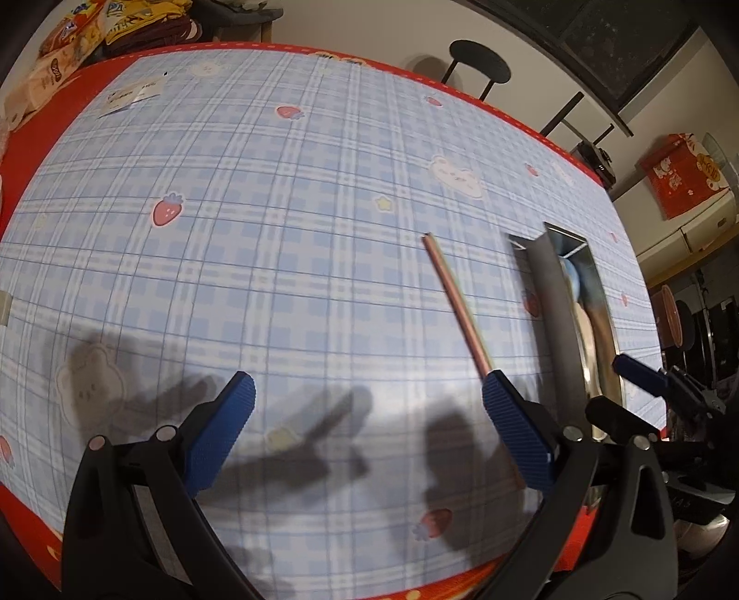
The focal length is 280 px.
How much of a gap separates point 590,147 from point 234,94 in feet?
4.799

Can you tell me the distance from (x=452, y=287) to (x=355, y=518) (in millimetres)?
178

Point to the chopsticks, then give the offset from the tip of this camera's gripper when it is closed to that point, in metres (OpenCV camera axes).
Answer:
(457, 305), offset (0.068, -0.028, 0.079)

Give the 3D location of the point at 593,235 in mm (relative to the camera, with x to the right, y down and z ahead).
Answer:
(382, -103, 367)

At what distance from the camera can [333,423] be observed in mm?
154

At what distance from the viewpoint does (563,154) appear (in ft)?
1.572

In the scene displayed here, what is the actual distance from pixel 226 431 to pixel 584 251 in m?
0.369

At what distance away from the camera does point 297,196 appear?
0.668ft

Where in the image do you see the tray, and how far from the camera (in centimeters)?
(554, 323), 22.6 centimeters

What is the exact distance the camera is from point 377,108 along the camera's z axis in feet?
0.938

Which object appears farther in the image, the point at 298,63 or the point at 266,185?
the point at 298,63

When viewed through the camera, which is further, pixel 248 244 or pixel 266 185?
pixel 266 185

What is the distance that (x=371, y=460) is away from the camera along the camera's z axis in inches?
5.97

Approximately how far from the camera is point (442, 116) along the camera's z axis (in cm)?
32.9

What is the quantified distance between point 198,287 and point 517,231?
303 mm

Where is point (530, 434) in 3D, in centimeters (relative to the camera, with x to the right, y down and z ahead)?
(5.0, 4.2, 7.0)

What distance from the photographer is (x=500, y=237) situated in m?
0.262

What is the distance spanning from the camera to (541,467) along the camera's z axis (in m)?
0.060

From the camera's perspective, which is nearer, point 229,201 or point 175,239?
point 175,239
